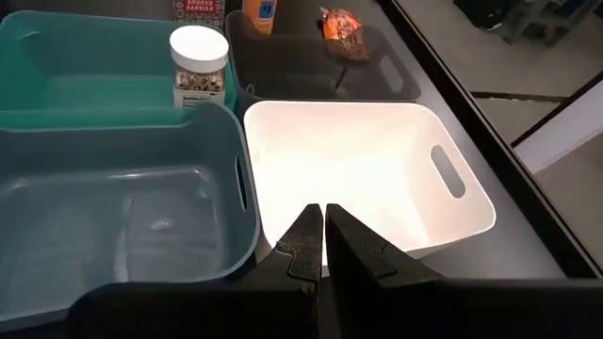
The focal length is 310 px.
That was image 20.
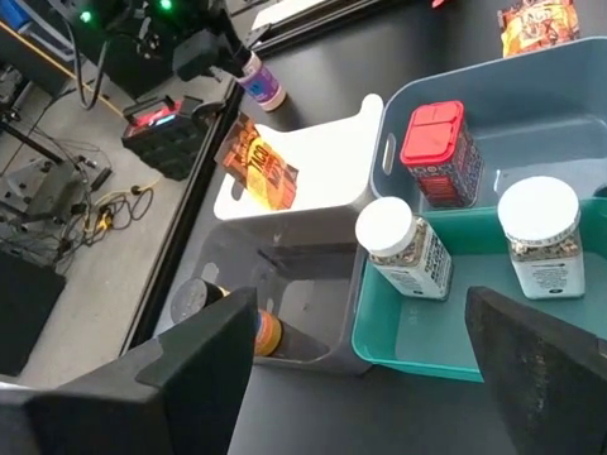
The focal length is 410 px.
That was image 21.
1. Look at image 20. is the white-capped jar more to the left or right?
Left
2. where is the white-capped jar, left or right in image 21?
Right
